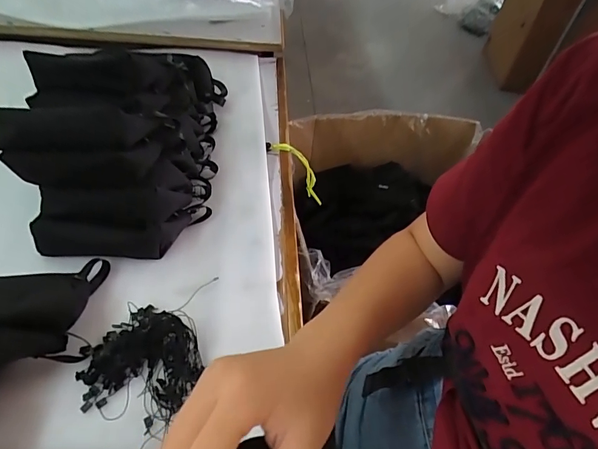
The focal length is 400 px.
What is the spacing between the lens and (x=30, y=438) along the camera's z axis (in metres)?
0.381

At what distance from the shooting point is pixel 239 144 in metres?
0.674

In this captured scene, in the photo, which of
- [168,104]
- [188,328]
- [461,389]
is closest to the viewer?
[461,389]

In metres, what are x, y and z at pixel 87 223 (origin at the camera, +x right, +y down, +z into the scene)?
(-0.257, -0.001, 0.491)

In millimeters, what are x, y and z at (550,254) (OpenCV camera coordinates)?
(151, 18, 243)

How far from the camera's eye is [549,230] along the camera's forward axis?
24.5cm

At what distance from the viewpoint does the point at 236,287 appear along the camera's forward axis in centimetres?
50.3

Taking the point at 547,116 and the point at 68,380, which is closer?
the point at 547,116

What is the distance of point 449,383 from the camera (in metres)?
0.342

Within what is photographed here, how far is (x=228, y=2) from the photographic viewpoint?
0.824m

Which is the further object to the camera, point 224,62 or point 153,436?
point 224,62

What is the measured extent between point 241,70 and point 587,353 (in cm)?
76.1

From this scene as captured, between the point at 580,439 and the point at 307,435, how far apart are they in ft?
0.485

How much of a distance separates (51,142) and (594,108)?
50.9 centimetres

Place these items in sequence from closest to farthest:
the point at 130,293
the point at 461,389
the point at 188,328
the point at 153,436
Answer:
the point at 461,389 < the point at 153,436 < the point at 188,328 < the point at 130,293

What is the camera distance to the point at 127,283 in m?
0.502

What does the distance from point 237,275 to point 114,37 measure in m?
0.598

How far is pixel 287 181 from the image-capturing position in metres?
0.655

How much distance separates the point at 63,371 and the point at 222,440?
31.3cm

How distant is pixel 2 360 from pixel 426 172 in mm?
1107

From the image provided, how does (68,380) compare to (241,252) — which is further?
(241,252)

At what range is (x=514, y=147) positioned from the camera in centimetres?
27.6

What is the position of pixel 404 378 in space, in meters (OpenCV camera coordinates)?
(0.099, 0.144, 0.378)
